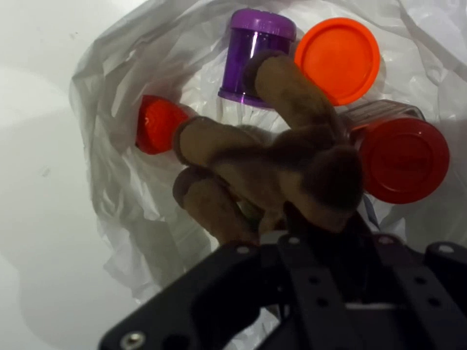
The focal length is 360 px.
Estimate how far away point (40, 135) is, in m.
0.315
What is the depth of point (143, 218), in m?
0.246
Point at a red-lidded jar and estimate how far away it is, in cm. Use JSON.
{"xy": [404, 160], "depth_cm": 16.4}
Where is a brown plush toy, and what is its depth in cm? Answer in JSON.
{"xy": [253, 170], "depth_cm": 16.8}
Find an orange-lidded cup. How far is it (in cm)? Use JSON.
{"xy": [339, 60], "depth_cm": 21.6}
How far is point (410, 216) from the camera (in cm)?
27.5
